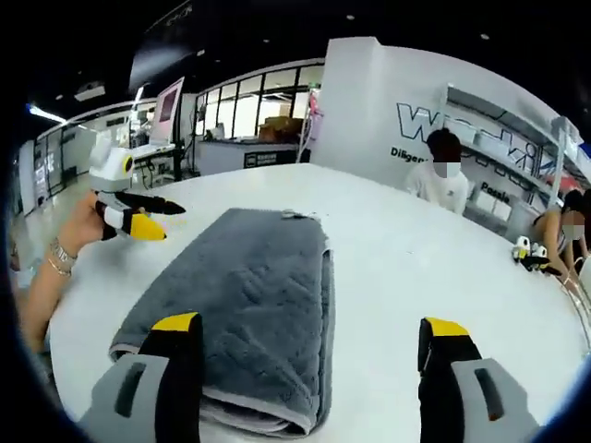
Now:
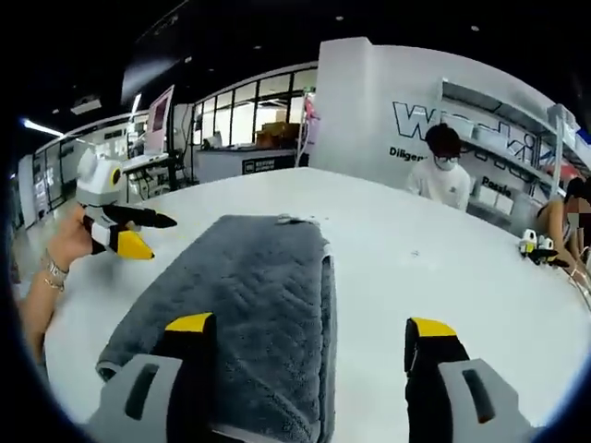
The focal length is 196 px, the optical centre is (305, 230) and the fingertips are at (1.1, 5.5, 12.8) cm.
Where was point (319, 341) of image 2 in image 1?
[319, 325]
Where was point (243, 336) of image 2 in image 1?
[253, 318]
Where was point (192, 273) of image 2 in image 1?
[203, 260]
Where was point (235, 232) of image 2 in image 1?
[242, 223]
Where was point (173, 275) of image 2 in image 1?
[185, 261]
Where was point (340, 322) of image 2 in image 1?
[338, 310]
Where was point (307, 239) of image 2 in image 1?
[309, 234]
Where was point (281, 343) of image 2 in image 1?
[287, 325]
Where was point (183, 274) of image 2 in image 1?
[195, 261]
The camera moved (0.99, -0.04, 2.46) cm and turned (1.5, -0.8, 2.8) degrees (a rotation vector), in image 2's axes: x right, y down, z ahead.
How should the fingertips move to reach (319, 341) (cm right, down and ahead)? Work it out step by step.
Match in image 1: (319, 325)
Lens distortion: too large to triangulate
Depth by eye: about 14.5 cm
Right of the camera: about 1.2 cm
Down from the camera: about 9.4 cm
Offset = (right, down, depth) - fingertips = (1.2, 9.4, 14.5) - (1.1, 5.5, 12.8) = (0.1, 3.9, 1.7) cm
Between the fingers? no
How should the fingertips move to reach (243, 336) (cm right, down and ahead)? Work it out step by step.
Match in image 1: (253, 318)
Lens distortion: too large to triangulate
Depth by eye: about 13.3 cm
Right of the camera: about -4.9 cm
Down from the camera: about 8.4 cm
Offset = (right, down, depth) - fingertips = (-4.9, 8.4, 13.3) - (1.1, 5.5, 12.8) = (-6.0, 2.9, 0.5) cm
Between the fingers? no
